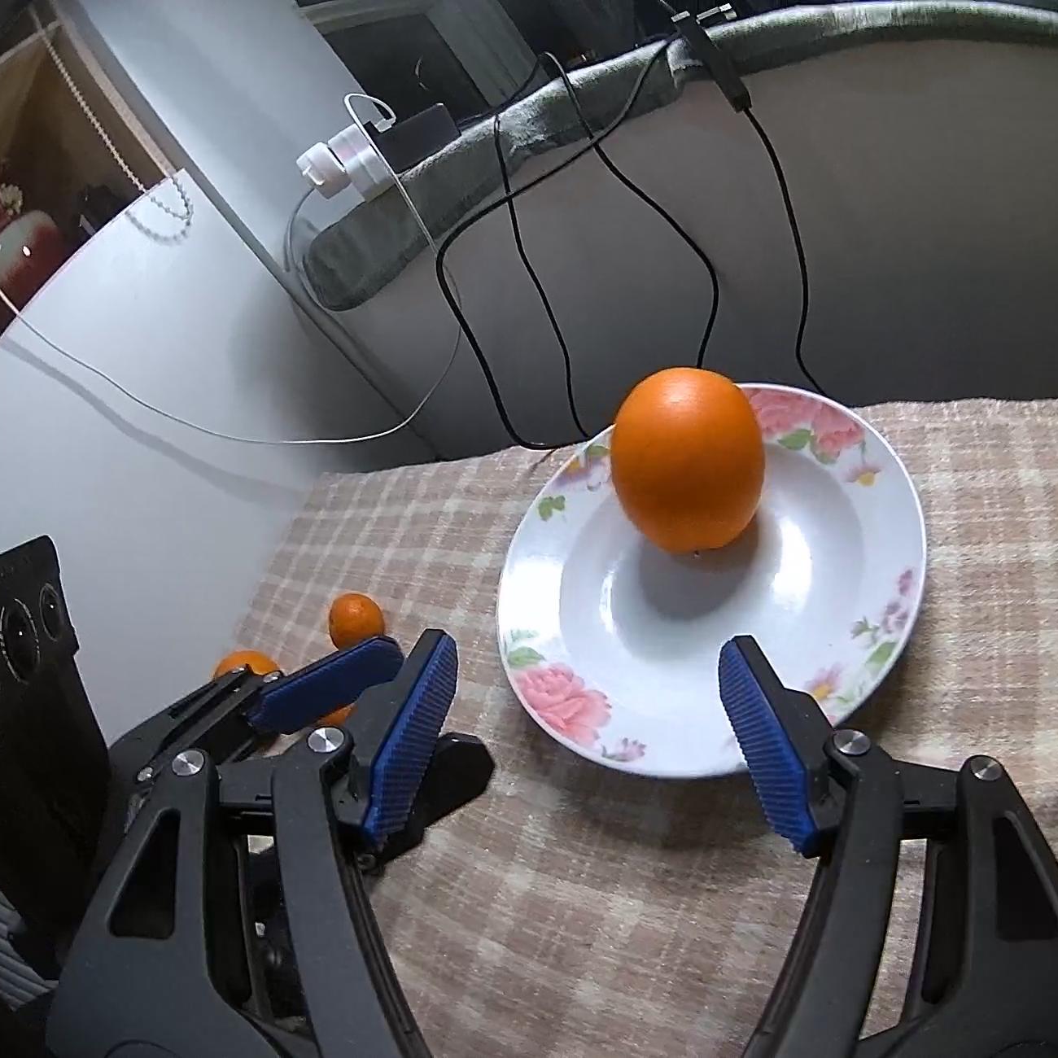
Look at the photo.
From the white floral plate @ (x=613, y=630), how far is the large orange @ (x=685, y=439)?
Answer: 8.8 cm
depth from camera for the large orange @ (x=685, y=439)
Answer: 17.8 cm
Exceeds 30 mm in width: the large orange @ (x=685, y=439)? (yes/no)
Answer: yes
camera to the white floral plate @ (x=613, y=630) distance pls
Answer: 21.3 cm
